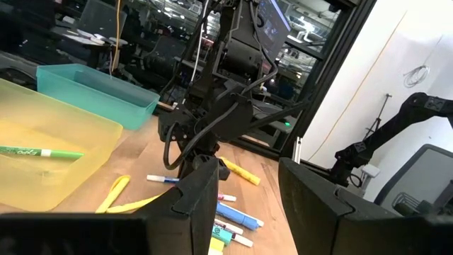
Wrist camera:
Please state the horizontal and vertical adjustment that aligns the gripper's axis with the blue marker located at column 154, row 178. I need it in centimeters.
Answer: Left by 14.6 cm, down by 17.1 cm.
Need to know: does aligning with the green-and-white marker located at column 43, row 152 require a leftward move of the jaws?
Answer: Yes.
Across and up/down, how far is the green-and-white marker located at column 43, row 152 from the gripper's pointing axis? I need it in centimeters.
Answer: Left by 29.8 cm, down by 9.8 cm.
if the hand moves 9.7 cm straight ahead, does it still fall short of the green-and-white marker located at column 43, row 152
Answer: Yes.
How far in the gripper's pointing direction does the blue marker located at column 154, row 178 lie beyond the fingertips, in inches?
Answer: 10.5 in.
